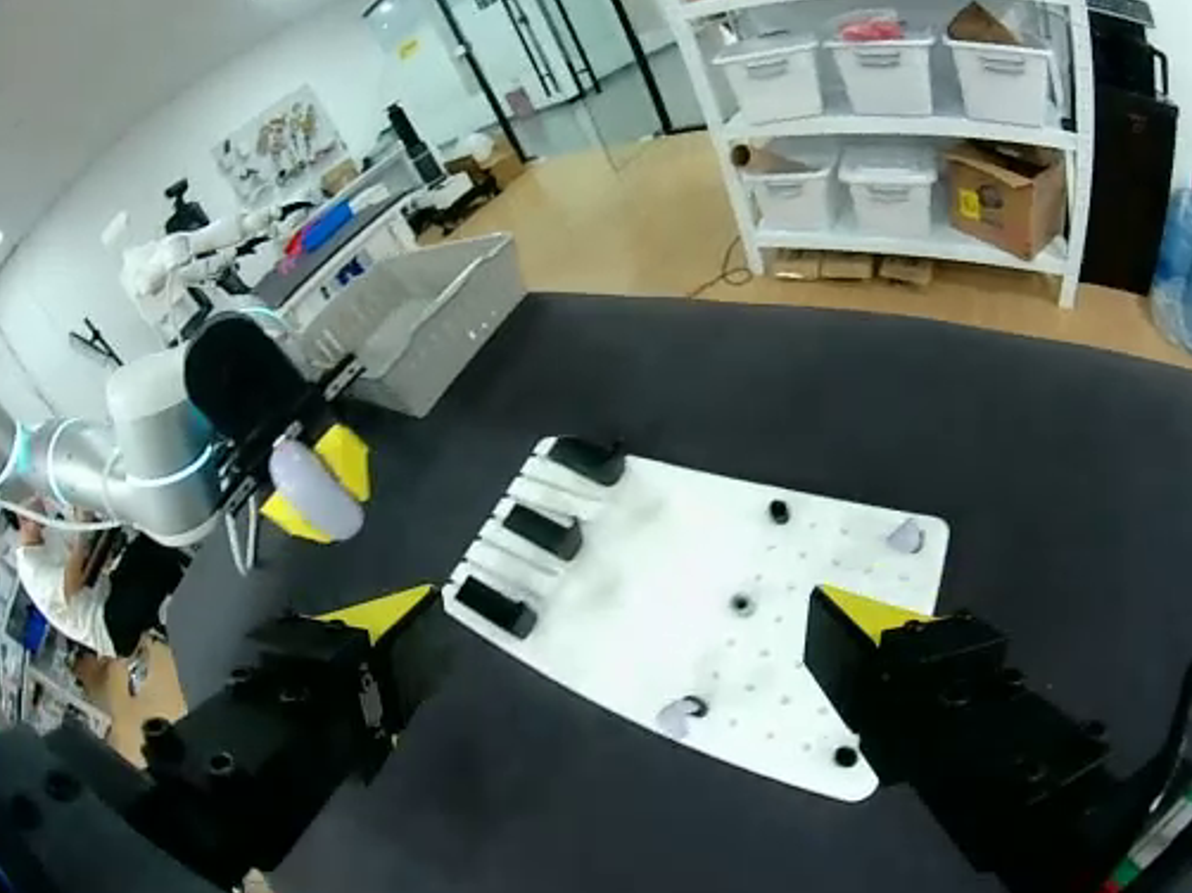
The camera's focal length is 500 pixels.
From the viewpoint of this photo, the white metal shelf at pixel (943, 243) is 1.30 meters away.
